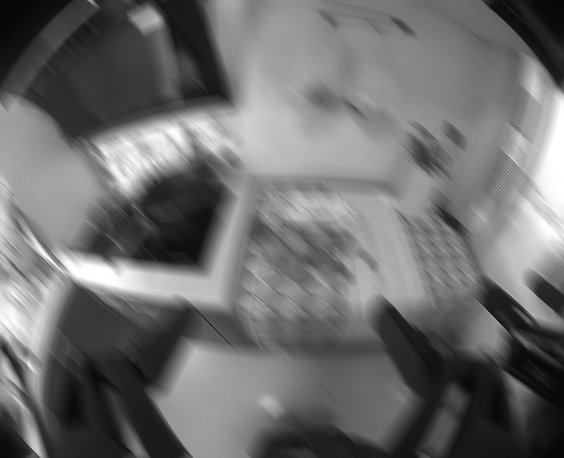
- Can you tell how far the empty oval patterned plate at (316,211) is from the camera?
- 75 centimetres
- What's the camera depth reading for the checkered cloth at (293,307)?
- 53 centimetres
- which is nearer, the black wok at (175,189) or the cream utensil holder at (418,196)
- the cream utensil holder
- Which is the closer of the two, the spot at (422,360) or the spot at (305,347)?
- the spot at (422,360)
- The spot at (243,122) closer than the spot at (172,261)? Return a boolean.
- false
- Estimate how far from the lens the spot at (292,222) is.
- 72 centimetres
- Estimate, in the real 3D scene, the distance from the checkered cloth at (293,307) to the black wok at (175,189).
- 63 centimetres
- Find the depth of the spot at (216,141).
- 77 centimetres
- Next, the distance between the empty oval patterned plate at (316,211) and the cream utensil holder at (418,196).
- 38 centimetres
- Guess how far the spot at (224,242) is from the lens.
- 67 centimetres
